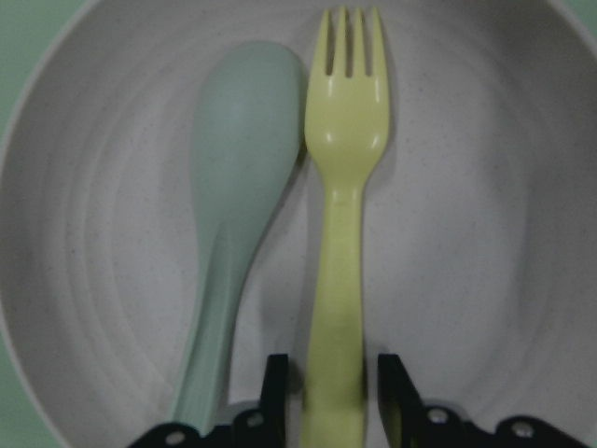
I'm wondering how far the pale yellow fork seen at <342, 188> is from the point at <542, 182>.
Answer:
64 mm
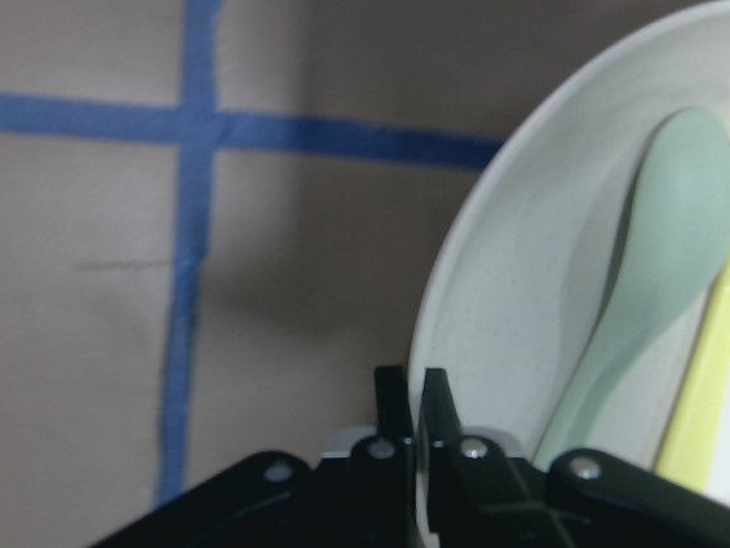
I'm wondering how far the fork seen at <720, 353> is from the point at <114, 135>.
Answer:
197 mm
